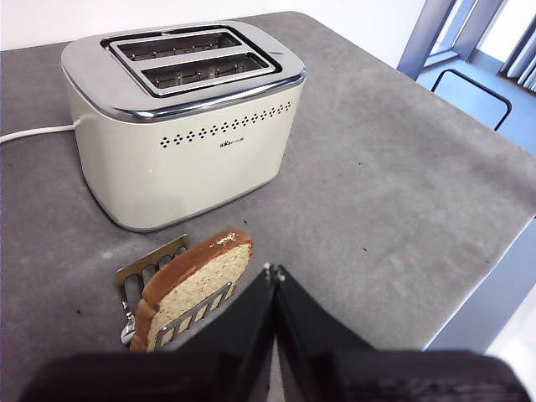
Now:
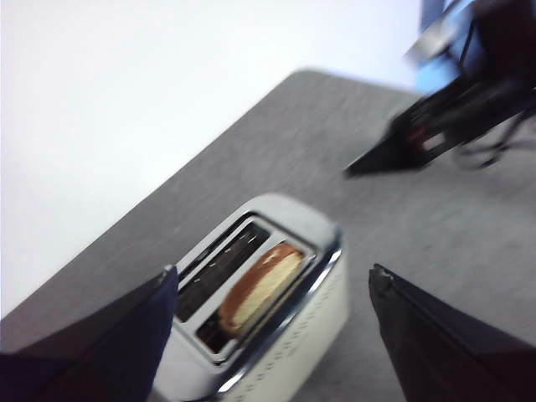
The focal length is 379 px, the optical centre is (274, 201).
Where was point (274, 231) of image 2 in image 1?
[242, 44]
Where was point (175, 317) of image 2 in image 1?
[123, 56]
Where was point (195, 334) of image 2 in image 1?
[140, 71]
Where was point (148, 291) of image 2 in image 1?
on the gripper
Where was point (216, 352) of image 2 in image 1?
[158, 87]
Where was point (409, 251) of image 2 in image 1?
[343, 160]
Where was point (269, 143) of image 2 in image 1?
hidden
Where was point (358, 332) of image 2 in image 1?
[276, 195]
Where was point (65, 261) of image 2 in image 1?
out of view
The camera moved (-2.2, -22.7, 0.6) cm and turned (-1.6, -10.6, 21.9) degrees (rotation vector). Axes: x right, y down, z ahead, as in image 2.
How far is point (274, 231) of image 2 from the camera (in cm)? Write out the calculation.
Match in image 1: (242, 44)
Lens distortion: small
Corrected for the turn = (242, 44) rotated by (1.6, 10.6, -21.9) degrees = (252, 44)
Shift in y = 44 - 231 = -187 px
Pixels from centre = 44 - 201 = -157 px
Depth = (focal length * move down - pixels from centre * move ahead) / shift = (379 * (-22.7) - (-157) * 0.6) / (-187) = (-8603.3 - (-94.2)) / (-187) = -8509.1 / (-187) = 45.5 cm
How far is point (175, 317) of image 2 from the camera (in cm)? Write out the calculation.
Match in image 1: (123, 56)
Lens distortion: small
Corrected for the turn = (123, 56) rotated by (1.6, 10.6, -21.9) degrees = (155, 104)
Shift in y = 104 - 317 = -213 px
Pixels from centre = 104 - 201 = -97 px
Depth = (focal length * move down - pixels from centre * move ahead) / shift = (379 * (-22.7) - (-97) * 0.6) / (-213) = (-8603.3 - (-58.2)) / (-213) = -8545.1 / (-213) = 40.1 cm
